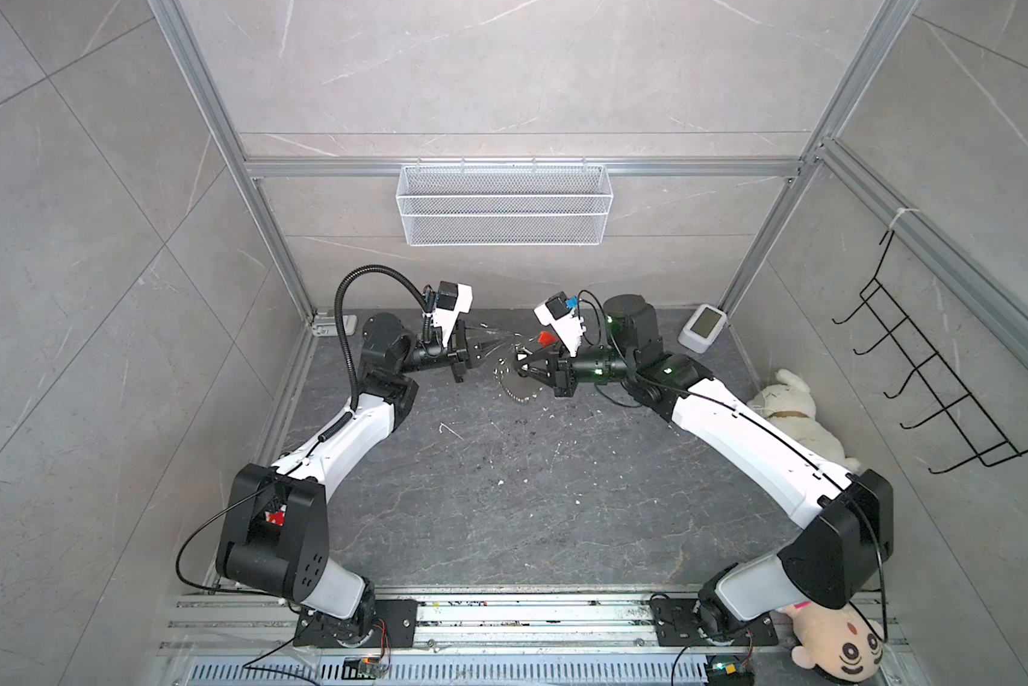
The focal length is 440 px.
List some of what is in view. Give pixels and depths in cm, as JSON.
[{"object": "white digital timer device", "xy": [698, 334], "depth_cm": 112.4}, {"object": "white wire mesh basket", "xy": [434, 210], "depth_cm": 96.3}, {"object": "small silver metal pin", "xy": [442, 424], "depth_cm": 100.2}]
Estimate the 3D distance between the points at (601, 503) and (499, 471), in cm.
21.8
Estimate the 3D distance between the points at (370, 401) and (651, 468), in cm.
63.1
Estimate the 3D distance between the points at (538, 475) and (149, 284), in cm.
77.7
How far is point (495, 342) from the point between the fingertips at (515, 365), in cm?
5.5
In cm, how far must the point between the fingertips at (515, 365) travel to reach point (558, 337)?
10.4
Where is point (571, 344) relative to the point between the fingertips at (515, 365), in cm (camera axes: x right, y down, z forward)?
8.0, -3.4, -6.9
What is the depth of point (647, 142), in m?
0.923
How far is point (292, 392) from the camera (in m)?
1.083
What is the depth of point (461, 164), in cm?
91.4
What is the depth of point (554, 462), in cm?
94.4
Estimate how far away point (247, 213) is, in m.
0.991
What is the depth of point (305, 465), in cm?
47.9
